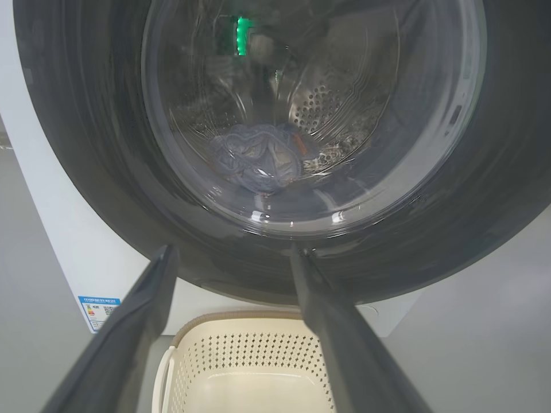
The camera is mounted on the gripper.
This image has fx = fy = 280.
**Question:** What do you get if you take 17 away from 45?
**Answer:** It's 28.

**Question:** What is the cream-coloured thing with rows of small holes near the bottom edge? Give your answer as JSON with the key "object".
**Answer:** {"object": "plastic laundry basket"}

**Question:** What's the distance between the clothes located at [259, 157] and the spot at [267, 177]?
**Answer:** Approx. 31 mm.

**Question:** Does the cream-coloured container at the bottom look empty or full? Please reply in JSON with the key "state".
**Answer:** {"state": "empty"}

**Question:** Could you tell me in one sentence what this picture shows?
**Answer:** A two-fingered gripper is in front of a white front-loading washing machine with some fabric in its drum, and a cream basket sits below.

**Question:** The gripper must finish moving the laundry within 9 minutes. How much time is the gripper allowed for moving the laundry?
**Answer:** It is allowed 9 minutes.

